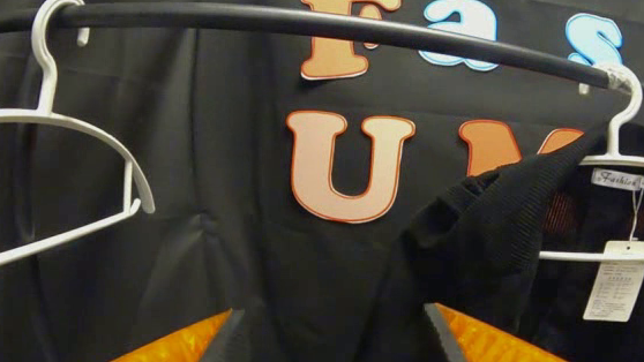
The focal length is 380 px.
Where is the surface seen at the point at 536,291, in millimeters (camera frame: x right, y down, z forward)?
(191, 119, 281)

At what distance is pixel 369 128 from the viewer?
0.870 m

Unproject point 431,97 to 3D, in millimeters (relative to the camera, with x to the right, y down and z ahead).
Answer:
(264, -226, 841)

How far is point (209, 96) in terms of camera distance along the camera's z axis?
0.909 metres

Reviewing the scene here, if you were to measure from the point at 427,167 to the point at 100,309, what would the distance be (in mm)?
832

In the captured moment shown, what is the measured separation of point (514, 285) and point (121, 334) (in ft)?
2.663

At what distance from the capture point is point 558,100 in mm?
780

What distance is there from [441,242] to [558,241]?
0.107 meters

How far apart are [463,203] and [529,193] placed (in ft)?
0.209

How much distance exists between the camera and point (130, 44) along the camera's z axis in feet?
2.202

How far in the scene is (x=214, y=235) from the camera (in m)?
0.948

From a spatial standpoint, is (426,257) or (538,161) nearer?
(538,161)

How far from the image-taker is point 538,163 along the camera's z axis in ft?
0.871

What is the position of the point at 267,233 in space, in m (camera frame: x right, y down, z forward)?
(-0.151, 0.166, 1.001)

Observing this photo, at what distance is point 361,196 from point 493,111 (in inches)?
15.87

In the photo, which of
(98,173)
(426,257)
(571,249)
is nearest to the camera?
(571,249)

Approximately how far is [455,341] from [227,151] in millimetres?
885

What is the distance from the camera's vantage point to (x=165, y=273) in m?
0.825

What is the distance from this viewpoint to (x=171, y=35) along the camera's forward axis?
31.52 inches

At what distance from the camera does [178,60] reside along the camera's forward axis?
2.758ft

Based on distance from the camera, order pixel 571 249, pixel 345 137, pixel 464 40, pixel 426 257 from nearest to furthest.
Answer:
pixel 464 40
pixel 571 249
pixel 426 257
pixel 345 137

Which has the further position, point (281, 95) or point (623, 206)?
point (281, 95)

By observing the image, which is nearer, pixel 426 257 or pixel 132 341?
pixel 426 257
